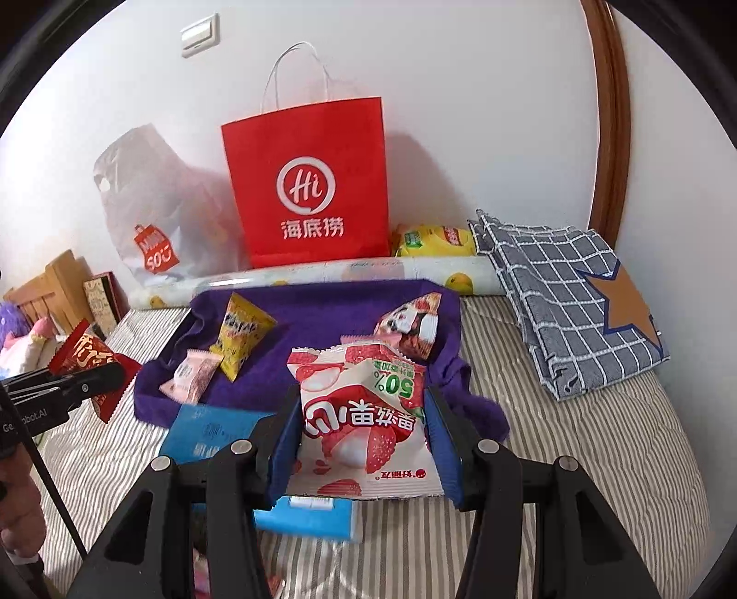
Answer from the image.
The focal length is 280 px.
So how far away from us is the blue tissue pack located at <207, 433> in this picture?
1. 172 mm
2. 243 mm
1
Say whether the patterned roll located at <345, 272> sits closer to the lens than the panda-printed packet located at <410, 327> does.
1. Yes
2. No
2
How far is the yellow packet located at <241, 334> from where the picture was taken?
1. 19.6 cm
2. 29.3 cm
2
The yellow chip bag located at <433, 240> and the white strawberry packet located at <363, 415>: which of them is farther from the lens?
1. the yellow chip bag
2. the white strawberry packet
1
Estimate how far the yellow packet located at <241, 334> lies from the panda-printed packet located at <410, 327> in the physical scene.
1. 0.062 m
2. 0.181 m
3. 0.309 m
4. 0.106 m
2
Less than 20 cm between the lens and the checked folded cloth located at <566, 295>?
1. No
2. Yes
1
